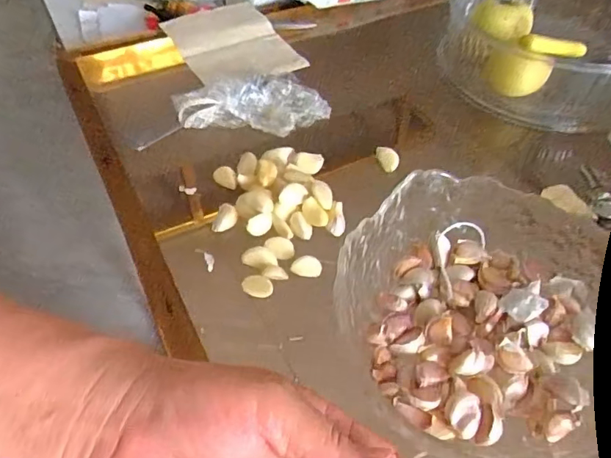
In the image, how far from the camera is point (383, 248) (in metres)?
0.369

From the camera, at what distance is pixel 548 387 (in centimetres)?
30.9

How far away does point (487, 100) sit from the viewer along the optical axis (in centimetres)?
53.5

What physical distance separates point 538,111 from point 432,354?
0.323 m

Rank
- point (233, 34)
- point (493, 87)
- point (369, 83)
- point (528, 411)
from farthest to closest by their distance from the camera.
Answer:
point (369, 83)
point (233, 34)
point (493, 87)
point (528, 411)

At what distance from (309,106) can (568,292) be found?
30.1 centimetres

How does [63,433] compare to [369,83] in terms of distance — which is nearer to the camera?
[63,433]

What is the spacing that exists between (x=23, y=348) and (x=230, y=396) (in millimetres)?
94

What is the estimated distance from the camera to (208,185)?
863 mm

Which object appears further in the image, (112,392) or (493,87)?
(493,87)

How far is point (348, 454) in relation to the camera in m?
0.197

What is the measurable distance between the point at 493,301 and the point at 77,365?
0.847ft

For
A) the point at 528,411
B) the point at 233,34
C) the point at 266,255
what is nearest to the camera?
the point at 528,411

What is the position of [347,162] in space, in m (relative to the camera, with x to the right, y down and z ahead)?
(0.085, -0.134, 0.991)

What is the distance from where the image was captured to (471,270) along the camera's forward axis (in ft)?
1.171

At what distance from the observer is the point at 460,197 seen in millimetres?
355

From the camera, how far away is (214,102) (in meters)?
0.499

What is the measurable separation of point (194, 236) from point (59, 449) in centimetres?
73.1

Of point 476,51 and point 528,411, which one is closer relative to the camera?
point 528,411

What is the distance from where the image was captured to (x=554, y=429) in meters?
0.287

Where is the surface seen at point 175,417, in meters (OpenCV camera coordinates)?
(-0.051, 0.074, 0.192)

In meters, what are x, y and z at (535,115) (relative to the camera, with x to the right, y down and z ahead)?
(0.243, -0.120, 0.517)

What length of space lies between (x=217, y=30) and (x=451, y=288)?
44.7 centimetres
